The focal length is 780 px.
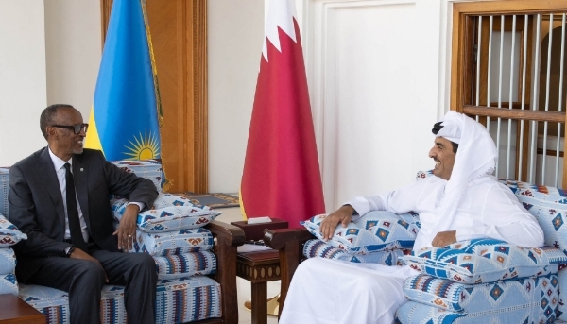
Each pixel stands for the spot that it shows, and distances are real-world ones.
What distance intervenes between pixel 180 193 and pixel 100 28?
1967mm

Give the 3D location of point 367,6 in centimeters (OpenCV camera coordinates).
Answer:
(49, -91, 457)

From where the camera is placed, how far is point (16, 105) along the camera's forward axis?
6.79 meters

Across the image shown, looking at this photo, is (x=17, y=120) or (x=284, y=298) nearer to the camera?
(x=284, y=298)

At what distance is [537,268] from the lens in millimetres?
2928

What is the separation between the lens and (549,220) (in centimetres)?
318

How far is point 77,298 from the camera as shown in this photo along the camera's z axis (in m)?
3.27

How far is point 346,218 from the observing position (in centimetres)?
350

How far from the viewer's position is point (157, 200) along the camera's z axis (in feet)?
12.5

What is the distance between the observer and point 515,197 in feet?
10.7

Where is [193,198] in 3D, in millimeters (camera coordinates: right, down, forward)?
(-922, 376, 8008)

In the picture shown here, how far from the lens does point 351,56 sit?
4719mm

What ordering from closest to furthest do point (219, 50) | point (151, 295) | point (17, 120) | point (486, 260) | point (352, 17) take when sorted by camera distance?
point (486, 260), point (151, 295), point (352, 17), point (17, 120), point (219, 50)

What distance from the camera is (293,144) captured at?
4.54 metres

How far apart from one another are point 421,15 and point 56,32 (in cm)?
416

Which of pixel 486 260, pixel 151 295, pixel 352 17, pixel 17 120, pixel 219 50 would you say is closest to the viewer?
pixel 486 260

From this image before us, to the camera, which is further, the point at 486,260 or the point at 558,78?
the point at 558,78

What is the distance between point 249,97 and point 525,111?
16.2 ft

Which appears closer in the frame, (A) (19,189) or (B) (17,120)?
(A) (19,189)

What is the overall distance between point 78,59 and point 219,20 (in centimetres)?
161

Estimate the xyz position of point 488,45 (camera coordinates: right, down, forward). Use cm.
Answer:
(105, -60, 404)

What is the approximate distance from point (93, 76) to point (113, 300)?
438 cm

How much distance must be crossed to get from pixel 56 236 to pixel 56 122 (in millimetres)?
520
